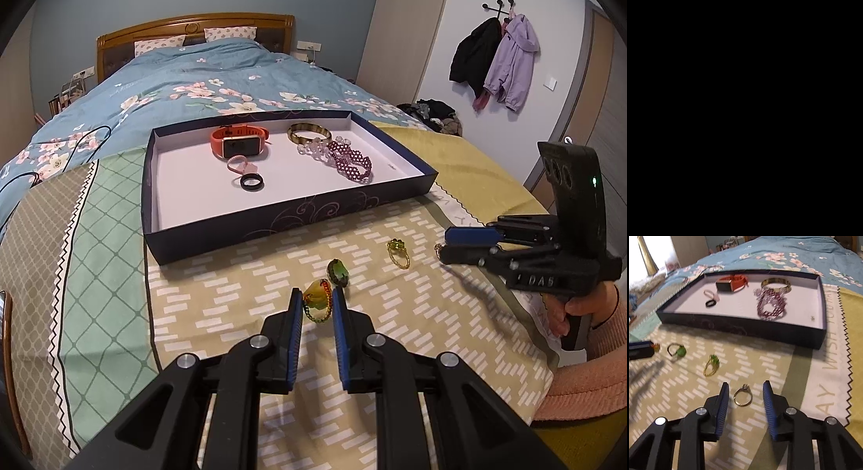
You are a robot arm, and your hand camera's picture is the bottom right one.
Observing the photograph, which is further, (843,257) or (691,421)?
(843,257)

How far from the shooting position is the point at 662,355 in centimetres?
18.4

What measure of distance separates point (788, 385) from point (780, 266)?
551 millimetres

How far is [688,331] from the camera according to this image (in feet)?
0.685

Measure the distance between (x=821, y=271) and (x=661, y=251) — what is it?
265.7 cm

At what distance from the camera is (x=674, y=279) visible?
2.560ft

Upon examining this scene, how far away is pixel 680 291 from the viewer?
0.887 feet

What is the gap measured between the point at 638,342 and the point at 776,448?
0.204 m

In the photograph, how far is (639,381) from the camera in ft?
0.520

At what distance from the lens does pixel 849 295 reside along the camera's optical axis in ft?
0.661

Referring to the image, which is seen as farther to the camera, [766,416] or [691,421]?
[766,416]

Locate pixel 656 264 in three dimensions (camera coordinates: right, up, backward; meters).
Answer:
(-1.628, 1.617, -1.705)

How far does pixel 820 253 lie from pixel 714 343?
1285 millimetres

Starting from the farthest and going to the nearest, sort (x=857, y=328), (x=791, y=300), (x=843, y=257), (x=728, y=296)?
(x=843, y=257)
(x=728, y=296)
(x=791, y=300)
(x=857, y=328)

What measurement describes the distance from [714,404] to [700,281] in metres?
0.339

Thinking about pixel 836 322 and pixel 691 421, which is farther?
pixel 836 322

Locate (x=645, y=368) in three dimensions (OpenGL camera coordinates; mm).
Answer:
(-159, -24, -174)

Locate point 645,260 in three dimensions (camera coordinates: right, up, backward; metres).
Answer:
(-1.743, 1.605, -1.465)

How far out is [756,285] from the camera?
0.272m

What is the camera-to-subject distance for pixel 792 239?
1171 millimetres

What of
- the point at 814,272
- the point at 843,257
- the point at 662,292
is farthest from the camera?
the point at 843,257

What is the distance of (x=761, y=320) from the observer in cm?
14.7

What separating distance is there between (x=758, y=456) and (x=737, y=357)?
0.355ft
